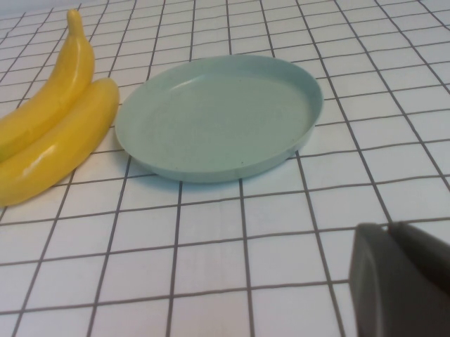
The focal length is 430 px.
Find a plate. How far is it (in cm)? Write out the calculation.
Pixel: (222, 119)
Endpoints: (117, 136), (322, 102)
Size in pixels = √((322 − 117)² + (136 − 102)²) = 208 px
Actual size ≈ 18.4 cm
Depth = focal length × actual size / size in pixels = 430 × 18.4 / 208 = 38.0 cm
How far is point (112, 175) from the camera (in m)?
0.362
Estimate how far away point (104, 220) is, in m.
0.322
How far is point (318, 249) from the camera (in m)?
0.277
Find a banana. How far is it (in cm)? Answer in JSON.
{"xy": [36, 116], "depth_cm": 38.2}
